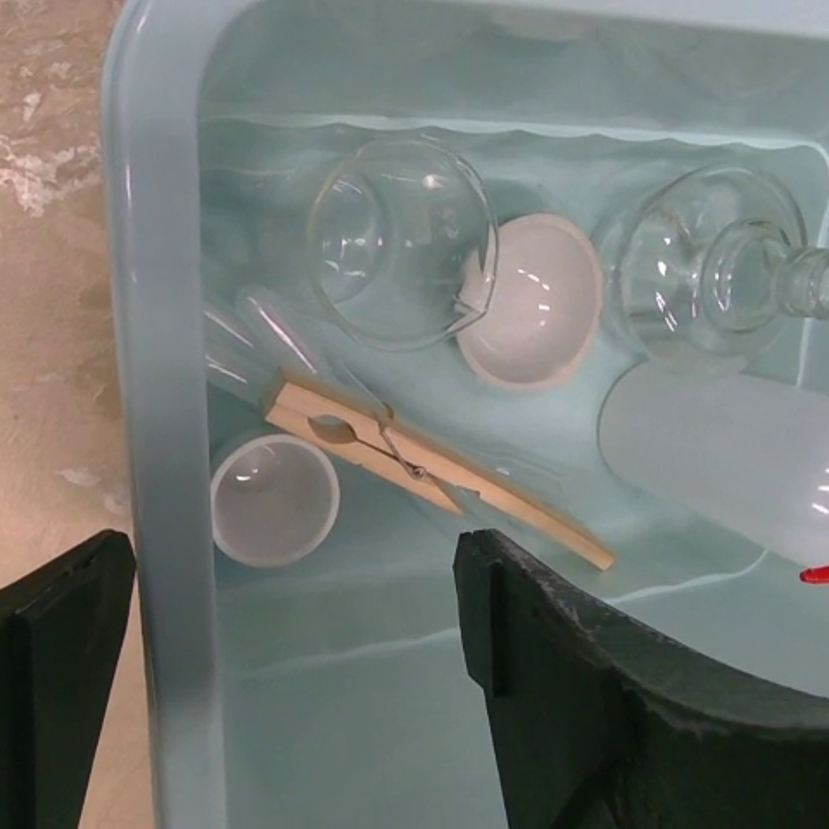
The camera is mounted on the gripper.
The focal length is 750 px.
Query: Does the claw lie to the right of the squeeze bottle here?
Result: No.
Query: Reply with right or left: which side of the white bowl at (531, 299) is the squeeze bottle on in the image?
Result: Right.
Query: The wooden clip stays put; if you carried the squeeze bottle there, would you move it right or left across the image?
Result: Left.
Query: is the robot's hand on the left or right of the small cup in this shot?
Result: Right.
